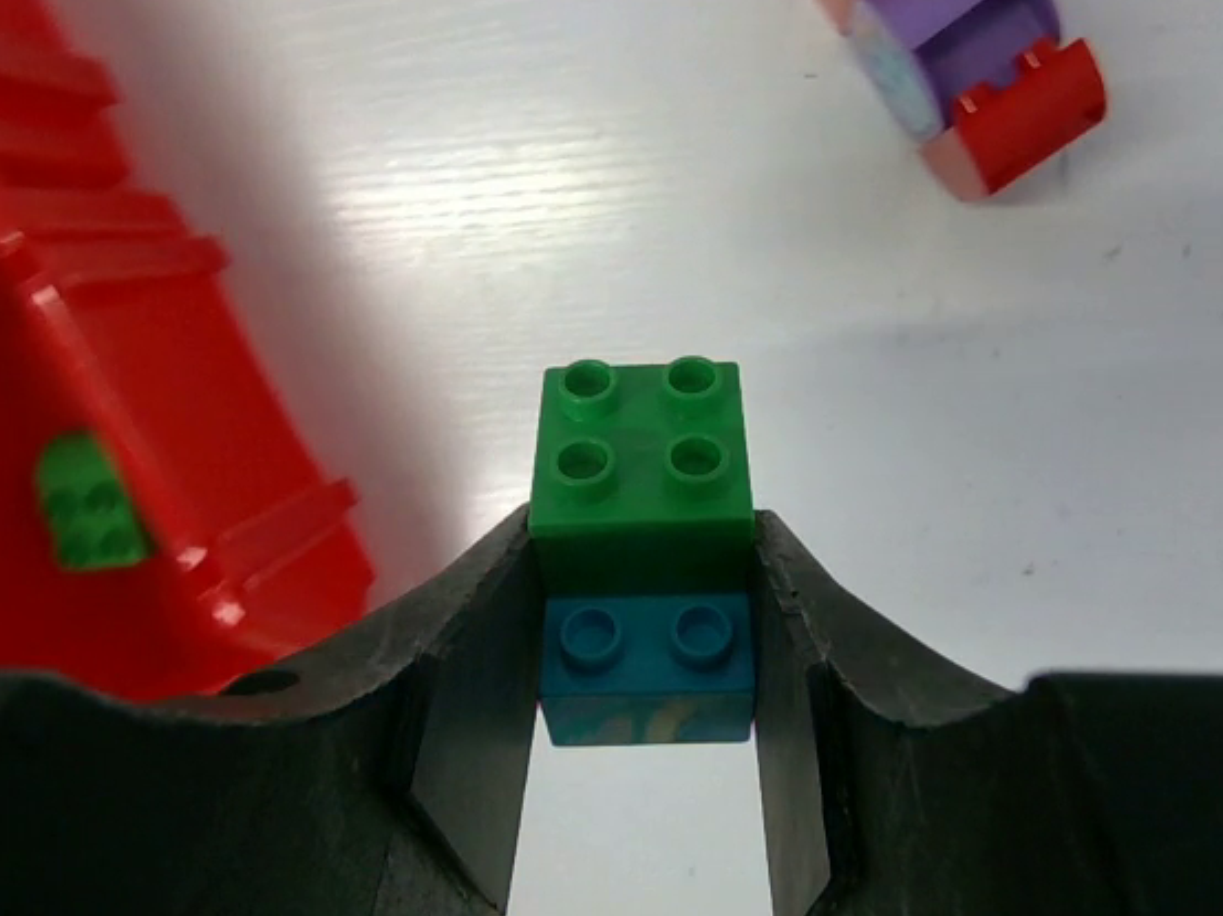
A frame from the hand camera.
**If the image is cropped to the columns between its left edge and the green lego at pixel (91, 515)'s center, is the green brick at pixel (641, 497)'s center inside the crop?**
No

**If the two objects switched spots, which would shift left in the camera's view, the teal-blue lego at pixel (641, 669) or the green lego at pixel (91, 515)?**
The teal-blue lego

**With +z pointing forward from the camera, does the green lego at pixel (91, 515) have the greater z coordinate compared with the teal-blue lego at pixel (641, 669)?**
Yes

